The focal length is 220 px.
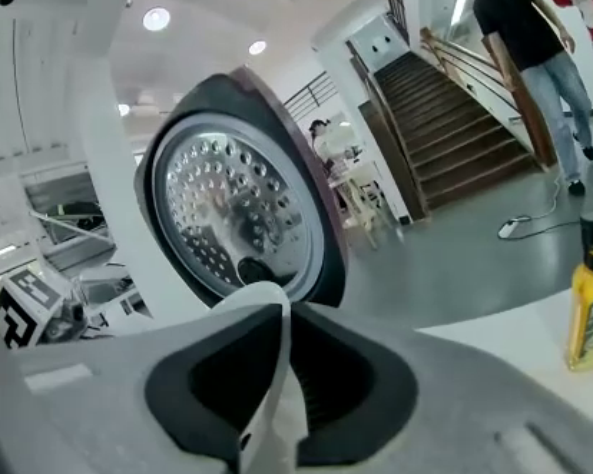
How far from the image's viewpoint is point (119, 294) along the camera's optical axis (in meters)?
1.086

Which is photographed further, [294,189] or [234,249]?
[234,249]

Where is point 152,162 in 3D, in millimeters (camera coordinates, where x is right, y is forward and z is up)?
(-174, 220, 84)

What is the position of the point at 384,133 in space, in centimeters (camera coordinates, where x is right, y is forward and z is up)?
(87.4, 186.8, 97.9)

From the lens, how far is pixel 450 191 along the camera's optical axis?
1.886 m

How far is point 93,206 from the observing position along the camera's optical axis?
3.444 feet

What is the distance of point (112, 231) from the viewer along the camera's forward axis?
1.000 m

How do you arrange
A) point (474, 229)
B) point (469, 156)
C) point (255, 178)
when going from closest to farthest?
point (255, 178) → point (474, 229) → point (469, 156)

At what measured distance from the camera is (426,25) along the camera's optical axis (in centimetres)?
214.2

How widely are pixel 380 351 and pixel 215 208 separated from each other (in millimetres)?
207

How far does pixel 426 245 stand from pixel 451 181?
87.4 cm

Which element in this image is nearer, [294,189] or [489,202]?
[294,189]

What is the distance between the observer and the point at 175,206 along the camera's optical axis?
254 mm

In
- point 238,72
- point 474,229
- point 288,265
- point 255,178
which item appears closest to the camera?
point 238,72

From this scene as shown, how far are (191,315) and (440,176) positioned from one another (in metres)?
2.550

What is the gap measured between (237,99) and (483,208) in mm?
2085

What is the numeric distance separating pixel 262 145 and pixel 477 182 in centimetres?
238.2

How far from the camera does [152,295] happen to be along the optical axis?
1045 mm

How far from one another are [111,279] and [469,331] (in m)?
1.597

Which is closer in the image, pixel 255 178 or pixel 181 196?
pixel 255 178

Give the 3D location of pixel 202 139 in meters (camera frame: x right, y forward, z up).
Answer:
(-0.091, 0.184, 0.092)

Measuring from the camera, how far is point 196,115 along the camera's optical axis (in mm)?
164

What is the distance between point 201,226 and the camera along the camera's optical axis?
0.253m
